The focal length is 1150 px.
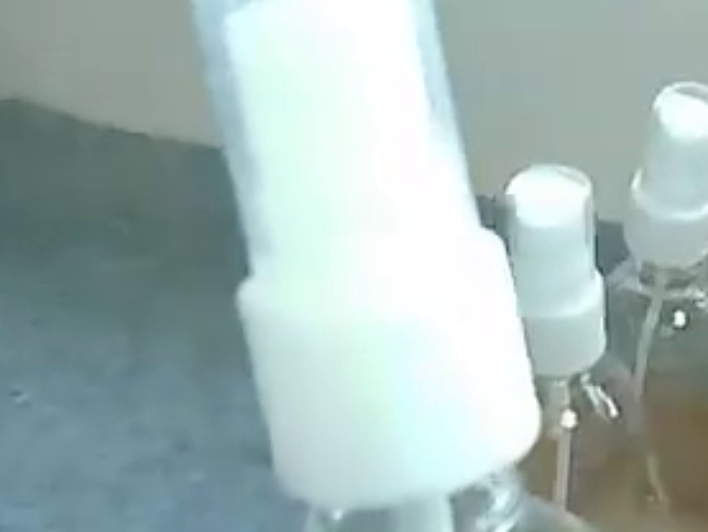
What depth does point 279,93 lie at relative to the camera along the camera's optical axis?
9.3 cm

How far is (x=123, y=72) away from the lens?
2.267 ft

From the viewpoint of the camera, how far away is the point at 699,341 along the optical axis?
0.288 meters

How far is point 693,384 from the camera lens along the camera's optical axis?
0.297m

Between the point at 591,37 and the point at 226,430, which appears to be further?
the point at 591,37

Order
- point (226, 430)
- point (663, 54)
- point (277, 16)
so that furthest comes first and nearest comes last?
point (663, 54) > point (226, 430) > point (277, 16)

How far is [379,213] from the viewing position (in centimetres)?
9.5

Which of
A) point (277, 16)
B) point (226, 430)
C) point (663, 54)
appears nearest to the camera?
point (277, 16)

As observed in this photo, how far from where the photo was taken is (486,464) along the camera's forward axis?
0.336 ft

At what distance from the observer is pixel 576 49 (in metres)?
0.501

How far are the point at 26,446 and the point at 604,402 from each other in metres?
0.253

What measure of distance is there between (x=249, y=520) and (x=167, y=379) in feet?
0.327

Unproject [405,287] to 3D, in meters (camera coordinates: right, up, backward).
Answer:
(0.004, -0.002, -0.096)

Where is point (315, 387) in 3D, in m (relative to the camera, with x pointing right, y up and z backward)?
(-0.003, -0.010, -0.099)

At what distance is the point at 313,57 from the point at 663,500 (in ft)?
0.912

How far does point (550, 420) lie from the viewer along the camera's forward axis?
0.260 meters

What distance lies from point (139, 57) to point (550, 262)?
0.481 m

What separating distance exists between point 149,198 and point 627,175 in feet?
0.819

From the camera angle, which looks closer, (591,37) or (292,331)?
(292,331)

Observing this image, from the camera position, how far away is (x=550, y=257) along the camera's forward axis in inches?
9.34

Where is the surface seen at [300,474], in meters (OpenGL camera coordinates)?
(-0.005, -0.019, -0.103)

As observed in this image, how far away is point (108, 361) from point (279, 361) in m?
0.394
